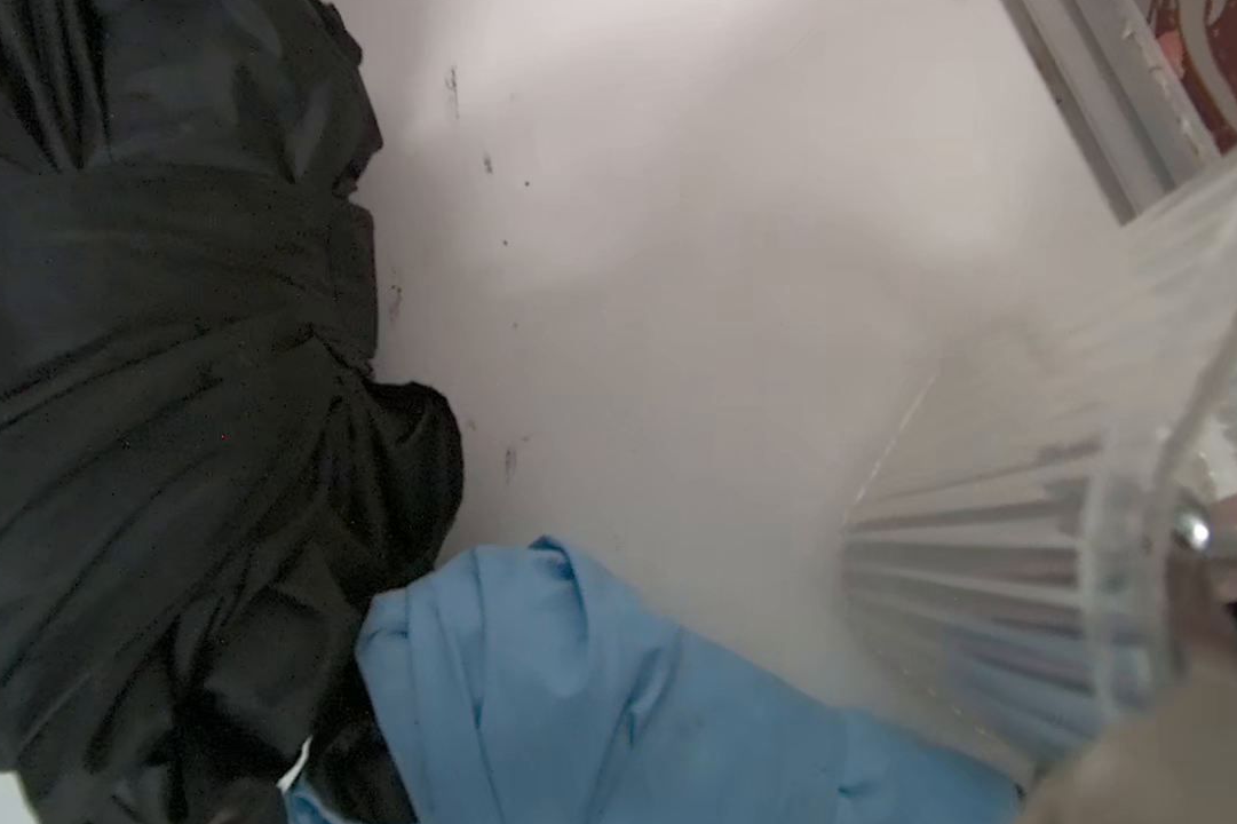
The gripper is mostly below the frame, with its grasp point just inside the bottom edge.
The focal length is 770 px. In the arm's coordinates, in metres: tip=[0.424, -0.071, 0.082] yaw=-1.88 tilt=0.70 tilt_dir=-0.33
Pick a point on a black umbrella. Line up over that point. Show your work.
Black umbrella: pixel (116, 365)
Spot straight below the gripper: (648, 781)
Error right in the image ≈ -0.079 m
Error up in the image ≈ 0.054 m
Image right, in the arm's axes = (cos(yaw), sin(yaw)) = (cos(-1.88), sin(-1.88)) = (-0.304, -0.953)
Image up, in the arm's axes = (-sin(yaw), cos(yaw)) = (0.953, -0.304)
Move = error right · image right + error up · image up = -0.079 · (-0.304, -0.953) + 0.054 · (0.953, -0.304) = (0.075, 0.059) m
Target = tip + move = (0.424, -0.071) + (0.075, 0.059) = (0.499, -0.012) m
Distance to move = √(0.075² + 0.059²) = 0.095 m
Lined up before moving (within 0.02 m)? 0.095 ≥ 0.02, so no
